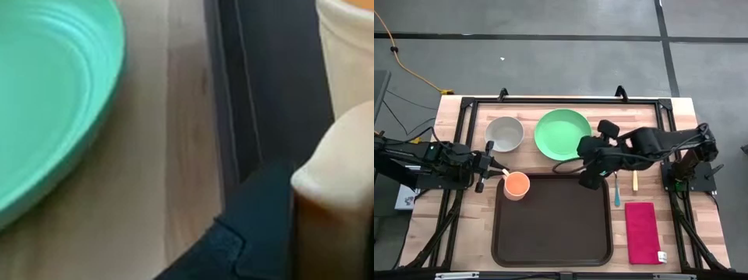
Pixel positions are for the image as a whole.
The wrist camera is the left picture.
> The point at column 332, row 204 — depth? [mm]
84 mm
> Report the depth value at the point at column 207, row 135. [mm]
334 mm
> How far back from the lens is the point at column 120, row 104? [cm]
36.8 cm
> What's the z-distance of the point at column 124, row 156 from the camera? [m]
0.339 m
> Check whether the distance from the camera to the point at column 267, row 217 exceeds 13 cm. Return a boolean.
False
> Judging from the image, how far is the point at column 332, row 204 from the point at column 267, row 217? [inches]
0.5 in
